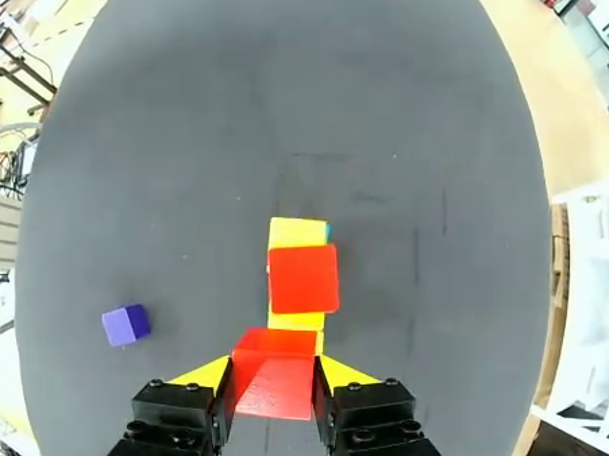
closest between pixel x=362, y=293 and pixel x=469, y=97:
Pixel x=362, y=293.
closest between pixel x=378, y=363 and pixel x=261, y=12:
Pixel x=378, y=363.
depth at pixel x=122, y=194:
0.241 metres.
